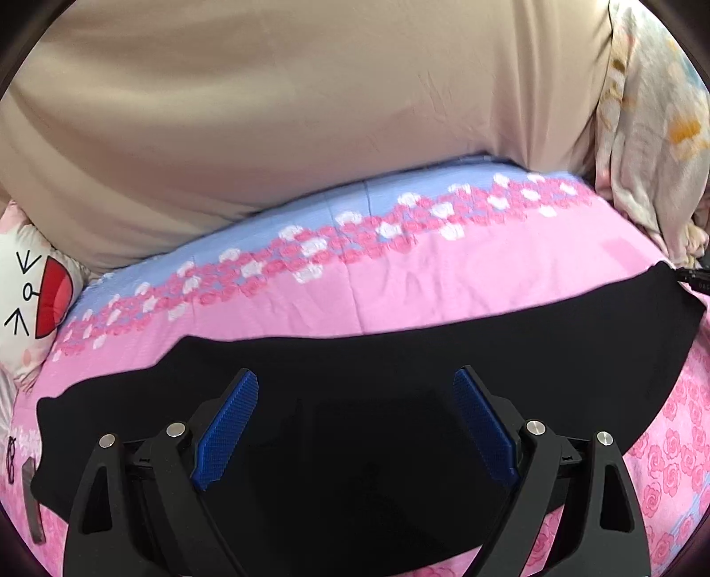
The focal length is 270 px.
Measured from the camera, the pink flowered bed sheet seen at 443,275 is 0.28m away.
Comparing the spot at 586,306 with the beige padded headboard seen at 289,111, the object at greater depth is the beige padded headboard seen at 289,111.
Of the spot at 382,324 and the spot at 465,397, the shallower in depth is the spot at 465,397.
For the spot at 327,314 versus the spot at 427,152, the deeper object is the spot at 427,152.
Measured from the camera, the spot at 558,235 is 0.30m away.
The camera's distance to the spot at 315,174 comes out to 0.39m.
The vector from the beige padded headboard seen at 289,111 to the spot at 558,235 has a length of 0.40m.
